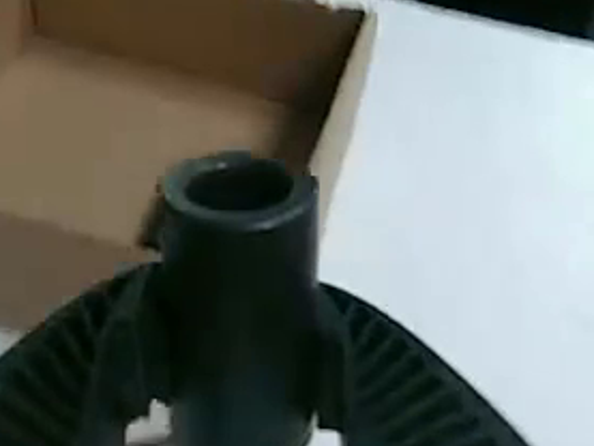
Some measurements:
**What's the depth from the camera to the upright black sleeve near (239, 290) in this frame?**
approximately 0.121 m

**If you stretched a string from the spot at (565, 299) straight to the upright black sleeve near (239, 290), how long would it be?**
approximately 0.252 m

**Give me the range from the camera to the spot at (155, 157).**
approximately 0.373 m

